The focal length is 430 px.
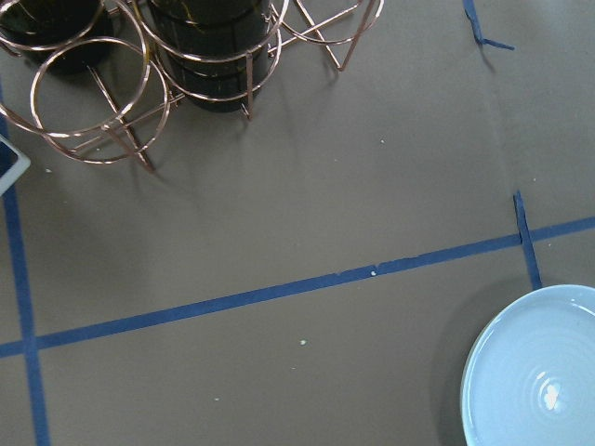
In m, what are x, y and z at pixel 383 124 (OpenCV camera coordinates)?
(0.072, -0.085, 0.365)

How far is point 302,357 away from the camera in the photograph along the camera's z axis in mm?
338

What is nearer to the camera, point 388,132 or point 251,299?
point 251,299

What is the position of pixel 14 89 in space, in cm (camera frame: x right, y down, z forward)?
(-21.8, -10.5, 33.1)

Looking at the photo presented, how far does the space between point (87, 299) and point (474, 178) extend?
327 millimetres

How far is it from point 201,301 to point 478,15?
34.6 centimetres

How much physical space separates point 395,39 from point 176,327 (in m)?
0.301

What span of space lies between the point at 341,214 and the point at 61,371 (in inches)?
9.53

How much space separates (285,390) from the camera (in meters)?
0.334

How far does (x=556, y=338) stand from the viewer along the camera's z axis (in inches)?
14.27

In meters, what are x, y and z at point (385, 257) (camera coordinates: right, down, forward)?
(0.072, 0.026, 0.354)

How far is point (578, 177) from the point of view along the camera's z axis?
38.4 cm

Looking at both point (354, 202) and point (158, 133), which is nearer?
point (158, 133)

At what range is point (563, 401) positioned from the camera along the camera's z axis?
14.10 inches

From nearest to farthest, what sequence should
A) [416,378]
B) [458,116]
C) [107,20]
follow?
[107,20]
[416,378]
[458,116]

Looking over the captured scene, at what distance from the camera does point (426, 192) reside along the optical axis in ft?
1.195

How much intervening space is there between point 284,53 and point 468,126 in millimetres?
170

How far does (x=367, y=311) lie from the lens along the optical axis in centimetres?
34.8

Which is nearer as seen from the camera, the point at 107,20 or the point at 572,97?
the point at 107,20

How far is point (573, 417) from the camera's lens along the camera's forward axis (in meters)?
0.357

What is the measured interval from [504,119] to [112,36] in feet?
1.088

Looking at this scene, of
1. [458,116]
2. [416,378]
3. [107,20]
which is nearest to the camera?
[107,20]

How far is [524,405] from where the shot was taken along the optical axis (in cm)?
35.4
